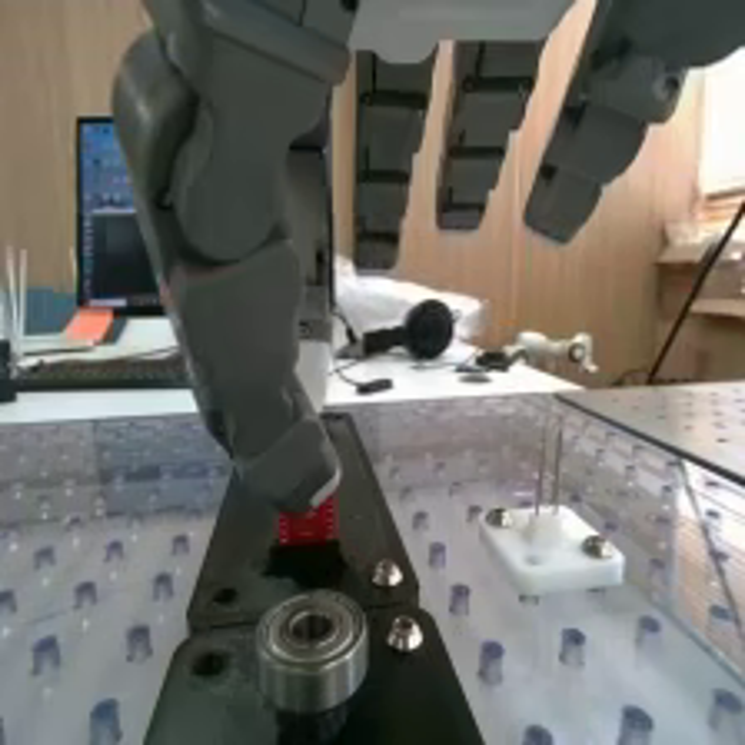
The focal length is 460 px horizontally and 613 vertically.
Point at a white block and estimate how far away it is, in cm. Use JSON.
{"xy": [550, 550], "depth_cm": 15.7}
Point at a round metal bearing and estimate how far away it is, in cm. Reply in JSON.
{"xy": [310, 653], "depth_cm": 9.0}
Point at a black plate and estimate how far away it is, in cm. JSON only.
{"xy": [251, 557], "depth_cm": 15.4}
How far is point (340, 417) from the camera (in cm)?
31.1
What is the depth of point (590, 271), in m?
2.90
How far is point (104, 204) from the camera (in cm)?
96.2
